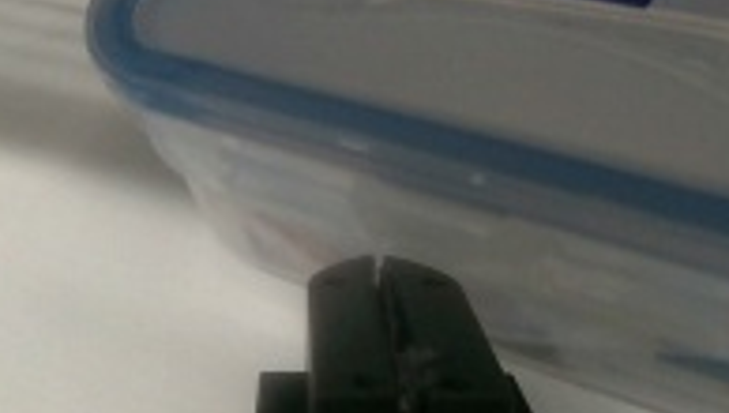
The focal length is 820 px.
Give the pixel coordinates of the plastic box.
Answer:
(629, 125)

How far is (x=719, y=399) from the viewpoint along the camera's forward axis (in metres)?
0.111

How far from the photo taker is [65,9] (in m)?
0.207

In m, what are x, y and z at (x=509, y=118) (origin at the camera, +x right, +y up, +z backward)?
(0.013, 0.008, -0.078)

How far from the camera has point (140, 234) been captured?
0.155 metres

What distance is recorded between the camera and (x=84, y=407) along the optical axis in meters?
0.133

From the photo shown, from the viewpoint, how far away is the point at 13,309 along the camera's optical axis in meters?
0.148

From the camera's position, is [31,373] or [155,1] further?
[31,373]

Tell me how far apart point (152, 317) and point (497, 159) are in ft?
0.285

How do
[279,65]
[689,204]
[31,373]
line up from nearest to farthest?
[689,204], [279,65], [31,373]

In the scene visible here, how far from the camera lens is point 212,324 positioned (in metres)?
0.140

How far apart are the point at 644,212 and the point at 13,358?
0.378 feet

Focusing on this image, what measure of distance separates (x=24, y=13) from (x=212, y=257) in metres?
0.102

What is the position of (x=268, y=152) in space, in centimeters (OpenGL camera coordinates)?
(-1.1, 0.6, -8.9)

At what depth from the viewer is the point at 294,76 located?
9.6 centimetres

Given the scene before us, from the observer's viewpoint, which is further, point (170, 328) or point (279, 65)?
point (170, 328)

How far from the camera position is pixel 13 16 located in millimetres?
208
